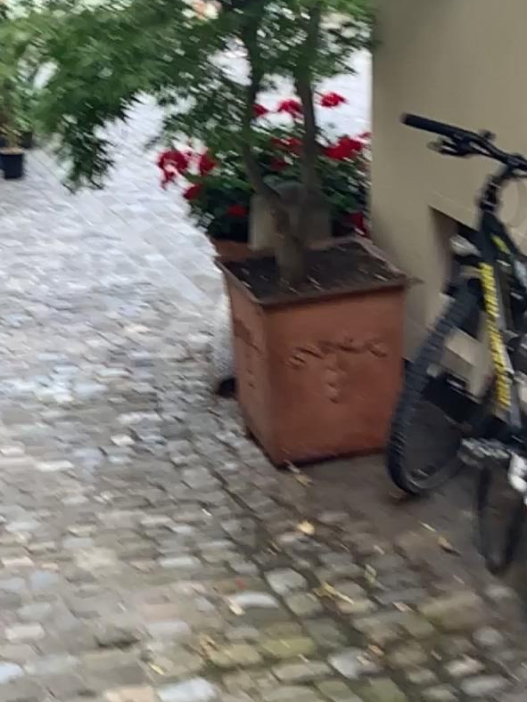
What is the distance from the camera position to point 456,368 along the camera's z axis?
159 inches

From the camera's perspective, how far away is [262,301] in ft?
14.1

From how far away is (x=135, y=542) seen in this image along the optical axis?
379 cm

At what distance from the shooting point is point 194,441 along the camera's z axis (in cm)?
459

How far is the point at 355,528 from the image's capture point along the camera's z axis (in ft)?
12.7

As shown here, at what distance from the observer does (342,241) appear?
4.64 meters

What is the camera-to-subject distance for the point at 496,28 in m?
3.99
